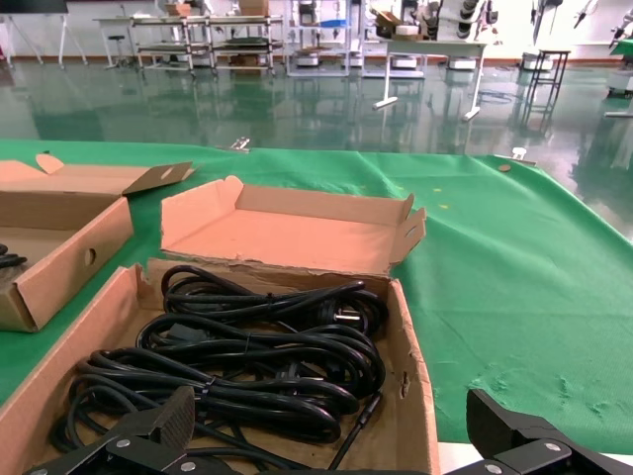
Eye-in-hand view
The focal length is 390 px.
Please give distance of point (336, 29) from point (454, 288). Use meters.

It comes to 4.943m.

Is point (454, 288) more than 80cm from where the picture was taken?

no

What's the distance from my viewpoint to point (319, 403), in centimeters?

Depth: 23.7cm.

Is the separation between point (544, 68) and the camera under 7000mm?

yes

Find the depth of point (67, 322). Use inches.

I'd estimate 14.1in.

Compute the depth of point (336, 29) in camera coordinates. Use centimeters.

Depth: 461.0cm.

